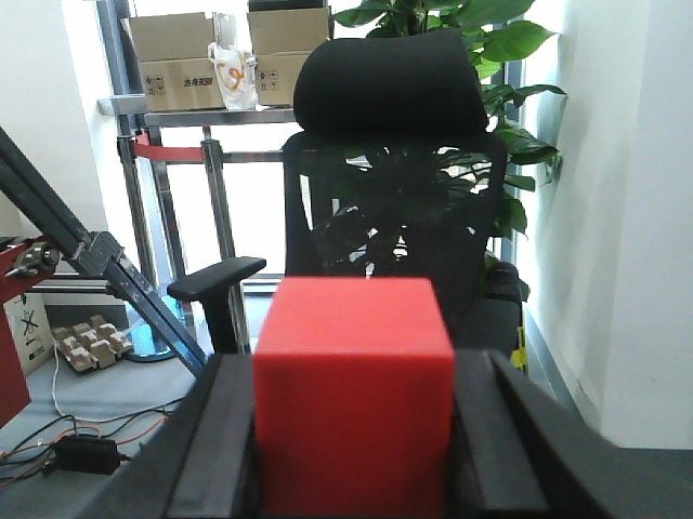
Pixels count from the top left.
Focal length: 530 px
* **excess range of the plant at <517, 41> relative to point <379, 241>:** 20.6 inches
* **the magnetic block at <352, 389> camera distance:** 3.1 inches
* **depth order point <444, 186> vs point <323, 407> - farther:** Point <444, 186>
